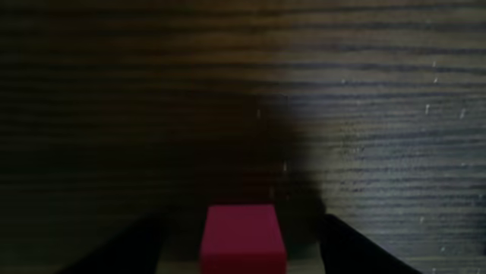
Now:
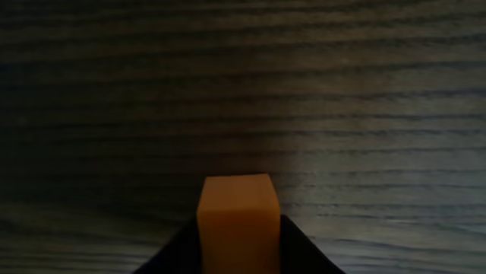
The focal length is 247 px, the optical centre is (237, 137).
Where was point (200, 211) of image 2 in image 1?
on the gripper
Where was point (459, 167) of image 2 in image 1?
out of view
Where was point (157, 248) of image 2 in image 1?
on the gripper
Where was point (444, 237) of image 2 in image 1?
out of view
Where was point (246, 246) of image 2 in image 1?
out of view
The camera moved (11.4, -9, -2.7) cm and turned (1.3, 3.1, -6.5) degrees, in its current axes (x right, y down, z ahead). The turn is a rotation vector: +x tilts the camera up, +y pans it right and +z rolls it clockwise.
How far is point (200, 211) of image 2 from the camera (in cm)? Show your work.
Match in image 1: it moves with the camera, so can't triangulate
Estimated depth: about 7.7 cm
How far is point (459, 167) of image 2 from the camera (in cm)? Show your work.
Match in image 1: out of view, so can't triangulate
Estimated depth: about 10.2 cm
